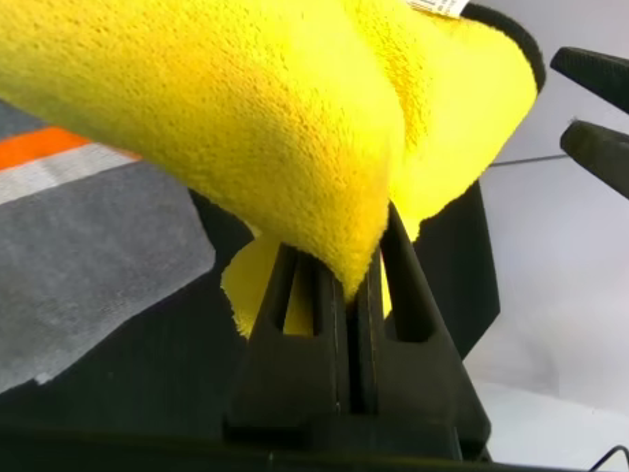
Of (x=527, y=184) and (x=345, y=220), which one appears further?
(x=527, y=184)

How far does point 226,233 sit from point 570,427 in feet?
2.29

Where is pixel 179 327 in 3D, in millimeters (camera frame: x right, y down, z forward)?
(-99, 67, 318)

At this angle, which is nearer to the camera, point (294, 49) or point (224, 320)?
point (294, 49)

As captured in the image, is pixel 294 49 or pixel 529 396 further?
pixel 529 396

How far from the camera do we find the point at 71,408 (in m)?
0.26

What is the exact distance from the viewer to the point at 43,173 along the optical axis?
0.22 m

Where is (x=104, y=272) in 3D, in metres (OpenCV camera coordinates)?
(-0.116, 0.020, 0.237)

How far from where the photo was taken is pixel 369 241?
9.9cm

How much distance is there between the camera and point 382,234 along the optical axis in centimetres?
10.3

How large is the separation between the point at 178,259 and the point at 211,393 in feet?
0.41

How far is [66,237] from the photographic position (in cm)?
22.5

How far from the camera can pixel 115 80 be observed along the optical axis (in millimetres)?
83

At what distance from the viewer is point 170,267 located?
0.27 m

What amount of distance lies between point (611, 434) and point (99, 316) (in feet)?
2.63

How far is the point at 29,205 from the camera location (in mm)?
214

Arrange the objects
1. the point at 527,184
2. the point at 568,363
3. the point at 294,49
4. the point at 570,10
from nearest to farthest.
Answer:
the point at 294,49 → the point at 570,10 → the point at 527,184 → the point at 568,363

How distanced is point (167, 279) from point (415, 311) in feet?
0.67

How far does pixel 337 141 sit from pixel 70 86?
5.4 centimetres

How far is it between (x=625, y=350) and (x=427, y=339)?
2.359 feet

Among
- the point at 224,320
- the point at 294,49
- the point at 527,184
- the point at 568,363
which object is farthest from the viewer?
the point at 568,363

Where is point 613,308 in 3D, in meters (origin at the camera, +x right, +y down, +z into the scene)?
(0.411, 0.100, 0.631)

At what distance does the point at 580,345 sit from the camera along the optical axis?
2.249 ft
